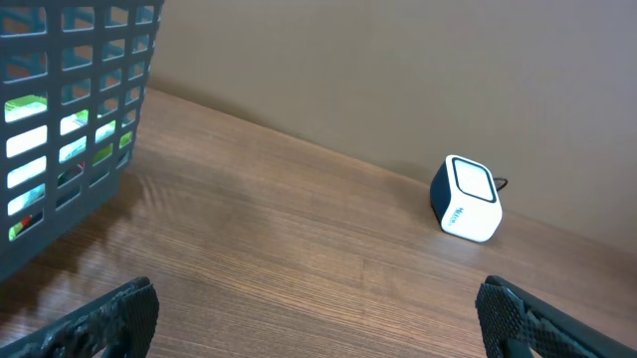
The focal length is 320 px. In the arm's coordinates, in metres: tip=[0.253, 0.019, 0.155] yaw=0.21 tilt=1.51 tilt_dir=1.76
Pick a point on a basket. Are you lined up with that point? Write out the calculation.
Basket: pixel (78, 43)
Where the gripper would land if it went straight down: below the image
Error right in the image: about -0.151 m
Error up in the image: about 0.139 m
Image right, in the arm's axes = (cos(yaw), sin(yaw)) = (cos(0.21), sin(0.21)) = (0.978, 0.208)
Image up, in the arm's axes = (-sin(yaw), cos(yaw)) = (-0.208, 0.978)
Move = error right * image right + error up * image up = -0.151 * (0.978, 0.208) + 0.139 * (-0.208, 0.978) = (-0.177, 0.105) m
New position = tip + move = (0.253, 0.019) + (-0.177, 0.105) = (0.076, 0.124) m
Length of the move = sqrt((-0.177)^2 + 0.105^2) = 0.206 m
Lined up (within 0.02 m)? 0.206 >= 0.02, so no
